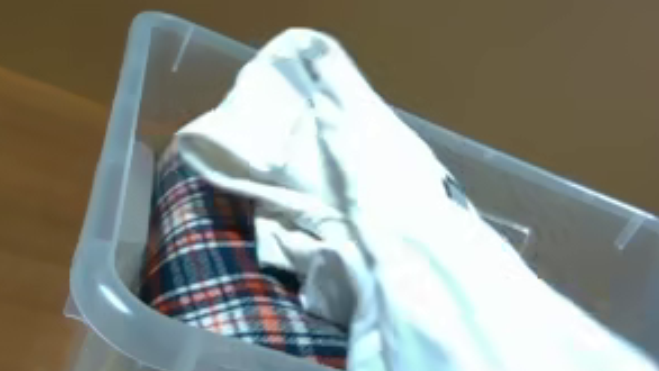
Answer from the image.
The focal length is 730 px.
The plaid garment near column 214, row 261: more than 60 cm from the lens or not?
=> No
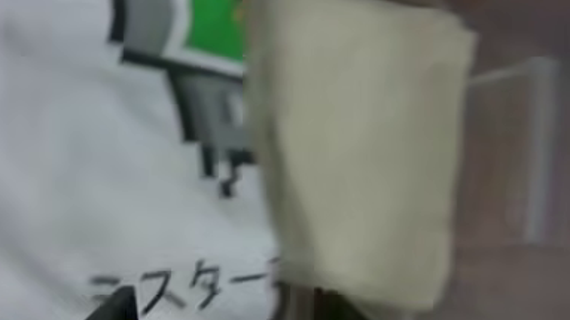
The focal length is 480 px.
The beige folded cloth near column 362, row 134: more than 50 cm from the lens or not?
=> No
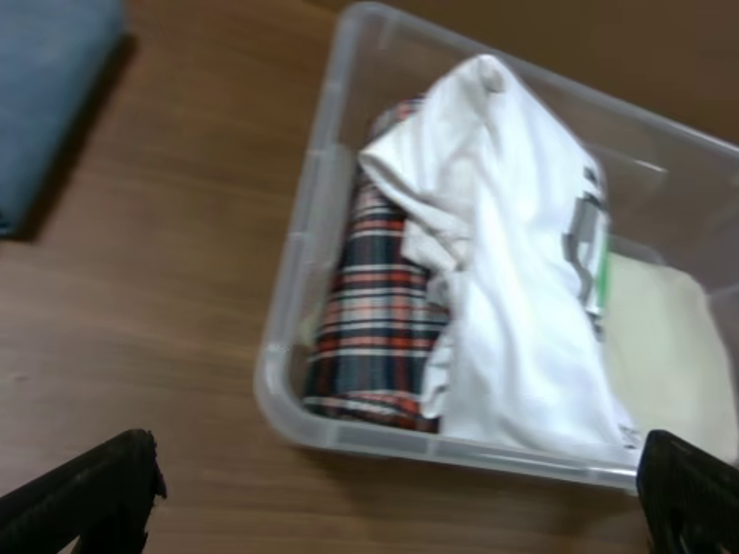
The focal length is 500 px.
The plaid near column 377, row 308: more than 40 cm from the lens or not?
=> No
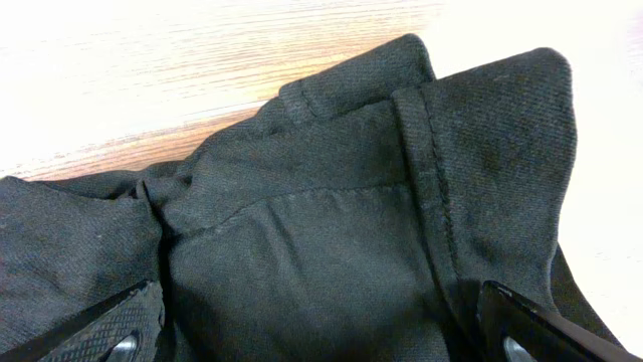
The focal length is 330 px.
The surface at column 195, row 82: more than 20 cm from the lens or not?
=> No
